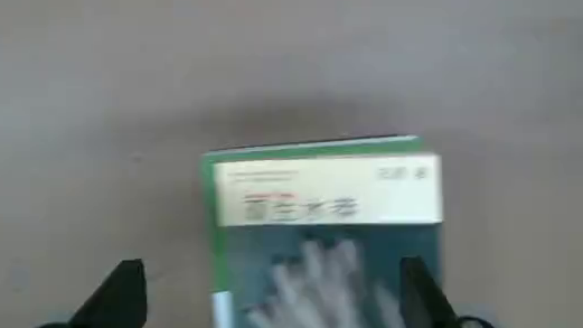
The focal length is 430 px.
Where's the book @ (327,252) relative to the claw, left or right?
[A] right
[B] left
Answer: A
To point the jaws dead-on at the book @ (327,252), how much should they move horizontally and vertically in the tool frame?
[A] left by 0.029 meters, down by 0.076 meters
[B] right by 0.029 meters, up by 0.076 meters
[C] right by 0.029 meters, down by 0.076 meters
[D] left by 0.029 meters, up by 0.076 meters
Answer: C
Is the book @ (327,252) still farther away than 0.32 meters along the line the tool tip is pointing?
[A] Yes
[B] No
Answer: B
